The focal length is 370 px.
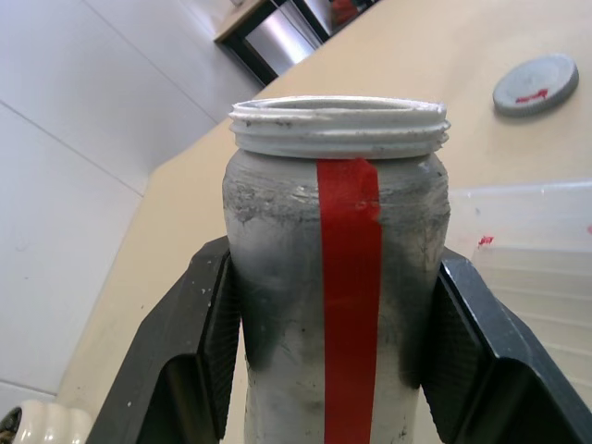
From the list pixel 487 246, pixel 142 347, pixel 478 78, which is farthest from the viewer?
pixel 478 78

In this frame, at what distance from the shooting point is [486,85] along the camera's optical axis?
0.312m

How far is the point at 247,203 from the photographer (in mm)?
65

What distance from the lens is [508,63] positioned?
1.007 ft

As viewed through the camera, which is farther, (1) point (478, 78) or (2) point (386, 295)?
(1) point (478, 78)

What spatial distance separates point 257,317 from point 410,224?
0.034 m

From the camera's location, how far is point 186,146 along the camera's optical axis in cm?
85.4

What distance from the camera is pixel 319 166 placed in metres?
0.061

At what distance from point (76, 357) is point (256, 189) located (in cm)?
58.6

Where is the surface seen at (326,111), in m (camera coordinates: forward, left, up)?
(0.058, -0.005, 0.018)

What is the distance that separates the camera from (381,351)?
2.70 inches

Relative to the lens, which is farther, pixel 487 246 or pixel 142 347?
pixel 487 246

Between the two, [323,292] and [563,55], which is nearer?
[323,292]

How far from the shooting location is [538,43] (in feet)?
0.969

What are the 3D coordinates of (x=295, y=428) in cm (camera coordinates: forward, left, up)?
(7.8, 0.0, -4.4)

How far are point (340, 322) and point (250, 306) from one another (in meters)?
0.019

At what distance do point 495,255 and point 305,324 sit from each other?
0.186 metres

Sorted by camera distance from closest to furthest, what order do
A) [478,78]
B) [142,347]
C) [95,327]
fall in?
[142,347]
[478,78]
[95,327]

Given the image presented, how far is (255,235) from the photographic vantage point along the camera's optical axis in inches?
2.55

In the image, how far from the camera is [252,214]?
2.53 inches

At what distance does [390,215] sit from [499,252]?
0.185 metres

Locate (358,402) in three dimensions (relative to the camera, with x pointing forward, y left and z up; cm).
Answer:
(7.3, -1.3, -3.6)

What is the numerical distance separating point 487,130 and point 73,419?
477mm
